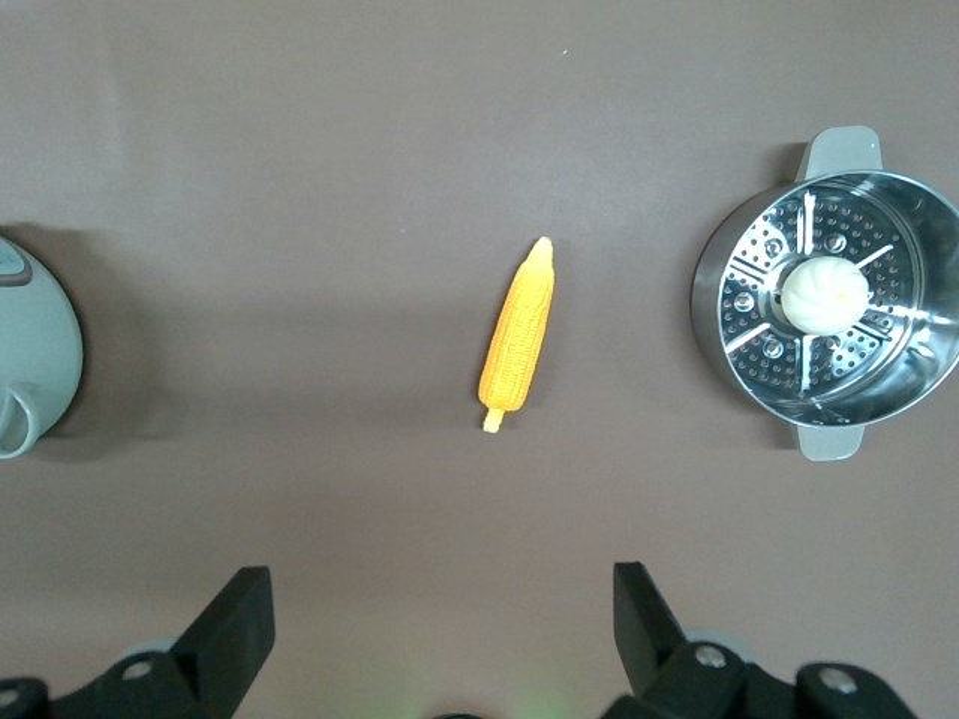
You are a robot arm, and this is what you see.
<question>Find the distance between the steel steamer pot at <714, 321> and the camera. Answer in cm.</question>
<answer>54.9</answer>
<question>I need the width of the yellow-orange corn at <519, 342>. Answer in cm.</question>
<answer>5.1</answer>
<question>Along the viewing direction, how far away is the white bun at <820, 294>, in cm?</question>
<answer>56.0</answer>
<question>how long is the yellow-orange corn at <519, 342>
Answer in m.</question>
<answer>0.214</answer>
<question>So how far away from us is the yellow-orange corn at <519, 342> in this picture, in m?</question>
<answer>0.590</answer>
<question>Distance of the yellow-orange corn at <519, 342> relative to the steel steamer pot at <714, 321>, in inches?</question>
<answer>7.4</answer>
